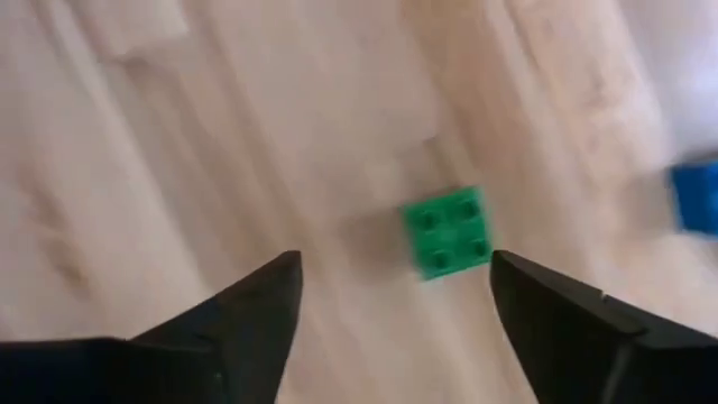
Would the NumPy slice img[:, :img.shape[1] // 2] include the small blue block at x=693, y=175? Format: JSON
=> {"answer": "no"}
For someone standing across from the camera and looking straight back at it, is the small square green block at x=444, y=220 to the right or left of the small blue block at x=693, y=175? Format: JSON
=> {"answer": "right"}
